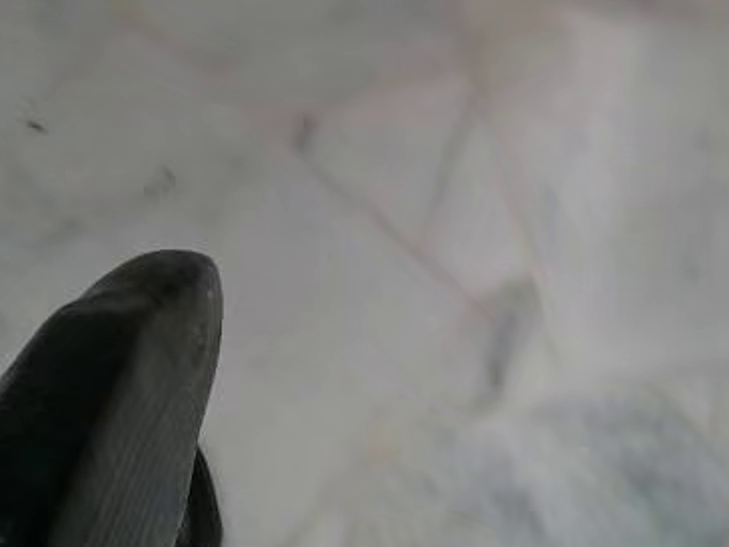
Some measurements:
camera distance: point (186, 348) less than point (570, 336)? Yes or no?
Yes
camera distance: point (380, 354) less than point (718, 4)? Yes or no?
Yes
camera distance: point (444, 10) less than point (416, 528)? Yes or no?
No
